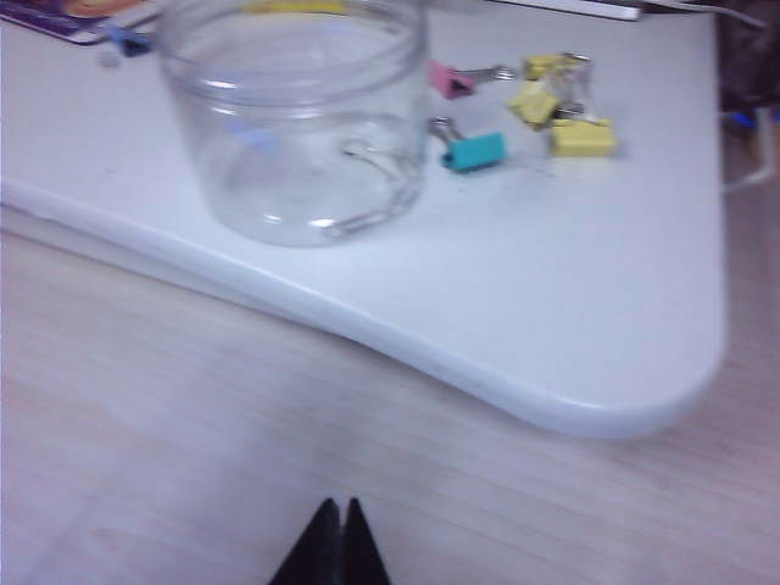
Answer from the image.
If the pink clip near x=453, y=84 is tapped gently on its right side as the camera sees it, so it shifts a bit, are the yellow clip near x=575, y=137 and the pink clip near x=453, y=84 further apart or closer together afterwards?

further apart

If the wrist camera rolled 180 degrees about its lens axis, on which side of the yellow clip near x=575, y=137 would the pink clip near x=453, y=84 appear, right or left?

right

